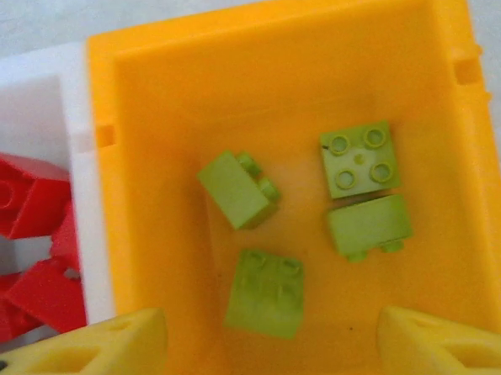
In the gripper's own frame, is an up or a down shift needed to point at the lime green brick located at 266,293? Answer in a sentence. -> To aim directly at the lime green brick located at 266,293, the end effector must shift, in its own frame, down.
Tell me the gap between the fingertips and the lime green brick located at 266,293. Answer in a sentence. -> The gap is 2.2 inches.
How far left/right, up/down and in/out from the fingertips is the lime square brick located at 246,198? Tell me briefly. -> Approximately 0.4 inches left, 0.3 inches up and 2.5 inches forward.
